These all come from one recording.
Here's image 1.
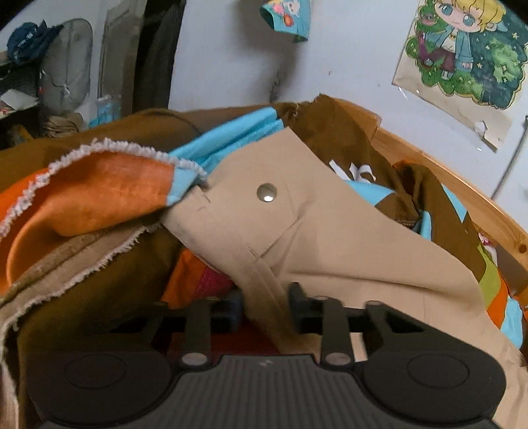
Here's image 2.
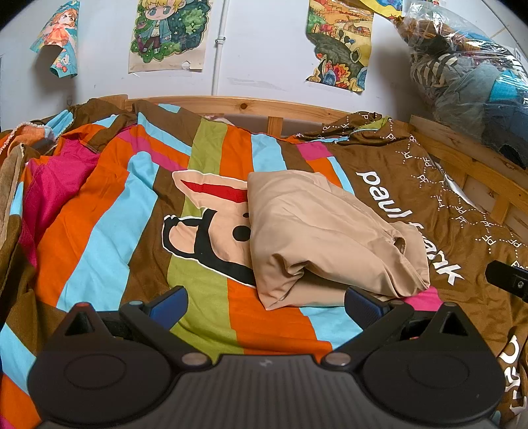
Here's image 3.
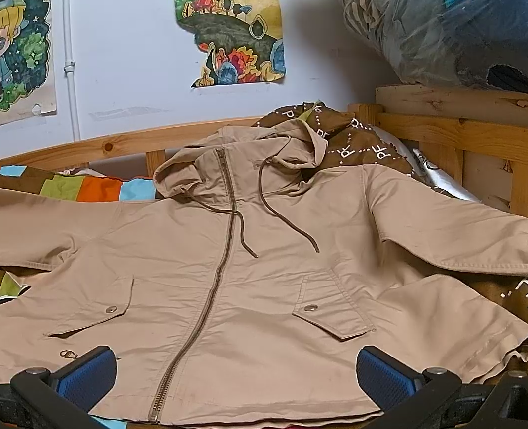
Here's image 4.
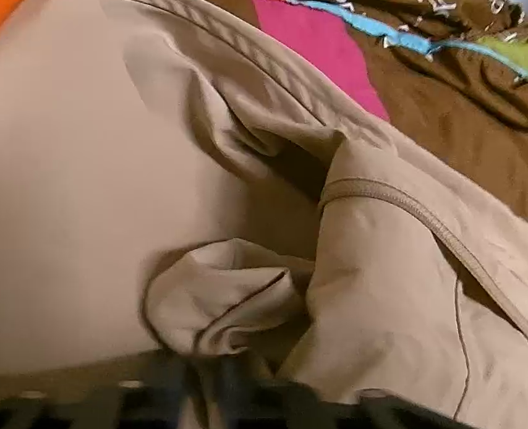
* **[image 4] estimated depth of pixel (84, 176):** 13.8 cm
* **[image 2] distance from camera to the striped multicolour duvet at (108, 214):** 29.4 cm
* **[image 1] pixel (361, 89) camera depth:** 46.0 cm
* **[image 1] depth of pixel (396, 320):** 8.1 cm
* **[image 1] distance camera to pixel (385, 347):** 6.1 cm
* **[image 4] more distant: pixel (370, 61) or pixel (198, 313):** pixel (370, 61)
